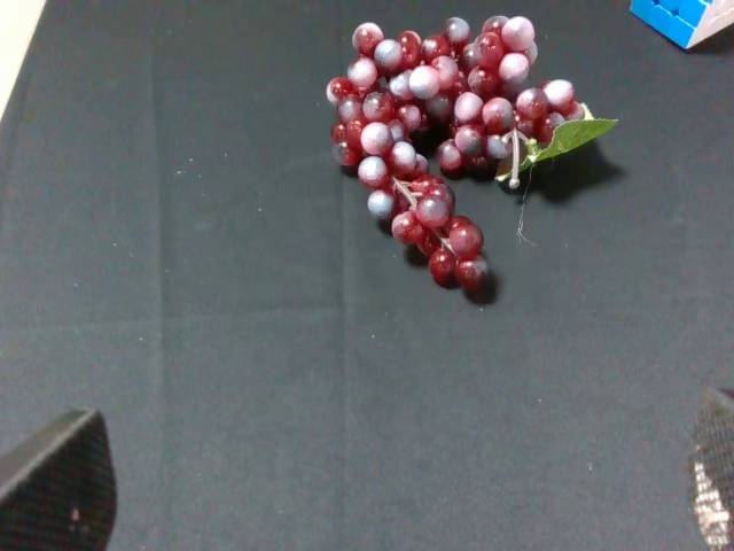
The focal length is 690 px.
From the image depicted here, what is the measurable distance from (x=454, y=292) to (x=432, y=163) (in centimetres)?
9.5

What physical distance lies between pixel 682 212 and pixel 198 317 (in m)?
0.297

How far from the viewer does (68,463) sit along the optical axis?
0.096 meters

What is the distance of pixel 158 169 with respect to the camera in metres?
0.442

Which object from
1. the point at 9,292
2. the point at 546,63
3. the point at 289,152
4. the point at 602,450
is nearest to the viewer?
the point at 602,450

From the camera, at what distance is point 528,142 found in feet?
1.390

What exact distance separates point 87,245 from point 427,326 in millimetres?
205

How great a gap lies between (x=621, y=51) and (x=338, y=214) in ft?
0.801

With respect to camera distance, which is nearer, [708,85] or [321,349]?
[321,349]

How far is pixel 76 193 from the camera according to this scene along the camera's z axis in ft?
1.417

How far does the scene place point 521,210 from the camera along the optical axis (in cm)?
43.0

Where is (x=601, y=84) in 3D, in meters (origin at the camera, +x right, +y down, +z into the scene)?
(0.157, -0.135, 0.485)

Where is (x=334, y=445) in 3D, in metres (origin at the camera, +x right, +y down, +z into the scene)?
(-0.020, 0.084, 0.354)

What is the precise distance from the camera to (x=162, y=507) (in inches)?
13.31

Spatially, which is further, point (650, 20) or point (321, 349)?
point (650, 20)

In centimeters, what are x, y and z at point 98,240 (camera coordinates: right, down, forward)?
(-16.3, -2.3, 41.4)

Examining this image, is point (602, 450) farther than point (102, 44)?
No

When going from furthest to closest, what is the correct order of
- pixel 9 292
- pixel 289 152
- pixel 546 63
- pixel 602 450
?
pixel 546 63
pixel 289 152
pixel 9 292
pixel 602 450

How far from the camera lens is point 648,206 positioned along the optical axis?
1.420 feet

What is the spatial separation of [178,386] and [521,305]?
0.635 ft

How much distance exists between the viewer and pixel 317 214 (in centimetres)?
42.7

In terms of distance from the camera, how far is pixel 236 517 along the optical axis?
1.103 feet

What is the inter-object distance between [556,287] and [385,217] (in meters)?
0.108
